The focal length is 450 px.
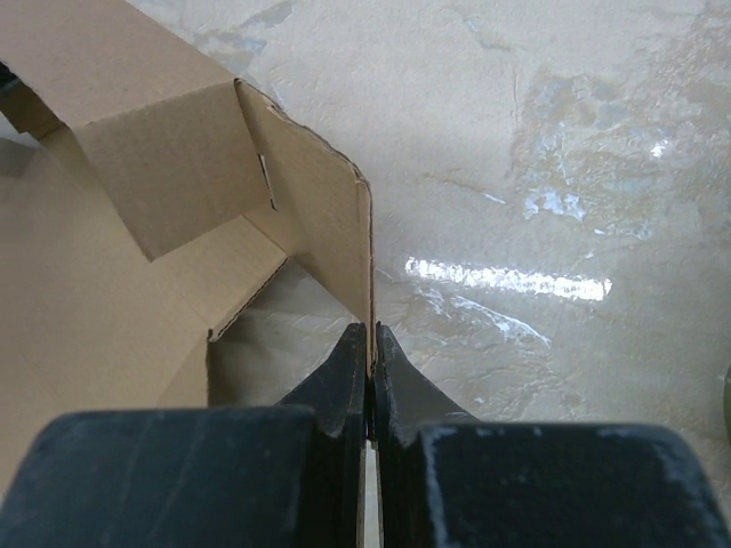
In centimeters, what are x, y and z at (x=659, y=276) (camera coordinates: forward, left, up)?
(21.4, -13.7, 0.2)

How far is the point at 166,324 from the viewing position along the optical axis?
224 mm

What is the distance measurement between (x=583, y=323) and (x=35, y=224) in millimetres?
310

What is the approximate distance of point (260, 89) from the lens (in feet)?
0.852

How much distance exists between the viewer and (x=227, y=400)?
238 millimetres

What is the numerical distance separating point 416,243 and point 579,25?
0.145m

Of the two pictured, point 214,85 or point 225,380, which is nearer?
point 214,85

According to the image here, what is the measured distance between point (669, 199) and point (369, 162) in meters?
0.151

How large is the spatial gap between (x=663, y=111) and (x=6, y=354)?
1.240 feet

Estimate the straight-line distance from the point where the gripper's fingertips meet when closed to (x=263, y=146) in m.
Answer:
0.072

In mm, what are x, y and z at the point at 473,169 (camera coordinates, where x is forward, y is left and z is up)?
(234, -52, 58)

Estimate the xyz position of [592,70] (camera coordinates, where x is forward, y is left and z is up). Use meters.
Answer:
(0.232, -0.113, 0.110)

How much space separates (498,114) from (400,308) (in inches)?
4.52

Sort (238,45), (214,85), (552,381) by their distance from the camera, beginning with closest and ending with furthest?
(214,85) → (552,381) → (238,45)

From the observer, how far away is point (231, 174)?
14.7 centimetres

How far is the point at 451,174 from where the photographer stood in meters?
0.236

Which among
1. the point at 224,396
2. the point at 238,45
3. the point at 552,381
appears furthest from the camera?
the point at 238,45

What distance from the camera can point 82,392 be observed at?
0.233 m

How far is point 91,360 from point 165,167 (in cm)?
15.6

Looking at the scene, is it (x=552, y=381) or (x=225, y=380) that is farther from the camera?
(x=225, y=380)

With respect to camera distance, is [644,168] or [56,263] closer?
[644,168]

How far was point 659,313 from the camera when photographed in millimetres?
211

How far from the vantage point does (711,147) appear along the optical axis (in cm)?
21.8

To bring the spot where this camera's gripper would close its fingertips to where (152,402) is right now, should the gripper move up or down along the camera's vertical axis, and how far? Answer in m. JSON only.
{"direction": "down", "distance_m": 0.042}

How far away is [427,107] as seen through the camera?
0.243 metres

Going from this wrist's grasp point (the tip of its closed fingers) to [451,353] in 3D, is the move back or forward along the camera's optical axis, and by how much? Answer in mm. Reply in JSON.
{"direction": "forward", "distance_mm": 75}

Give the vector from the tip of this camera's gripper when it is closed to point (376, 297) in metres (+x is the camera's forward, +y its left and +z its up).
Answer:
(0.084, -0.002, 0.009)
